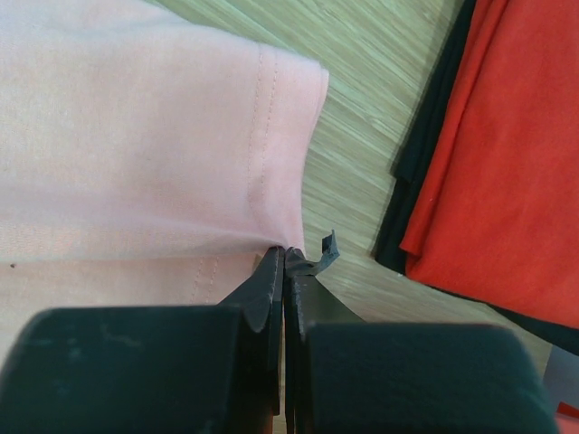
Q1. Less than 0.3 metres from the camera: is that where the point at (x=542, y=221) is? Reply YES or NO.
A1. YES

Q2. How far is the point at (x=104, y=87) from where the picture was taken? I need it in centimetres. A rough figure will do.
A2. Approx. 13 centimetres

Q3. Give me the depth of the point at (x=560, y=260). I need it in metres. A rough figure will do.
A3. Approx. 0.20 metres

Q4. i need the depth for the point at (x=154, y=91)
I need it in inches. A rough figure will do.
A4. Approx. 5 inches

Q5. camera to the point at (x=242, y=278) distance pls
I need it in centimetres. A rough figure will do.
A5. Approx. 16 centimetres

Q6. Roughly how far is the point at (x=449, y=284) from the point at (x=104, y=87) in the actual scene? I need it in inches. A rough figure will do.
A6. Approx. 7 inches

